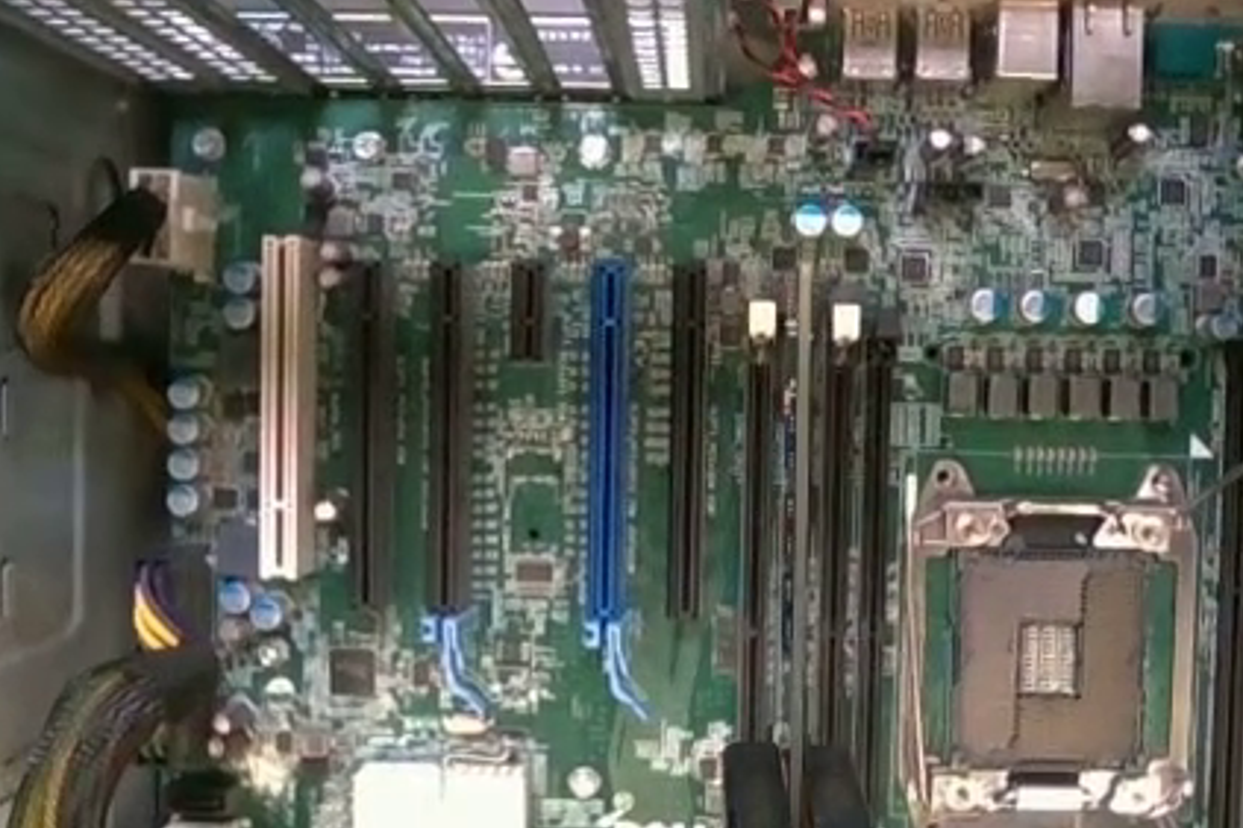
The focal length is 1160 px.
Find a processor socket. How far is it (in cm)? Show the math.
Position in the image: (1047, 656)
Endpoints: (1044, 816), (1052, 499)
Size in pixels = √((1052 - 1044)² + (816 - 499)²) = 317 px
True size ≈ 8.3 cm
Distance = focal length × true size / size in pixels = 1160 × 8.3 / 317 = 30.4 cm
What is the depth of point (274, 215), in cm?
29.9
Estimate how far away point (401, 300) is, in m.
0.30
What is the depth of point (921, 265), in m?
0.30
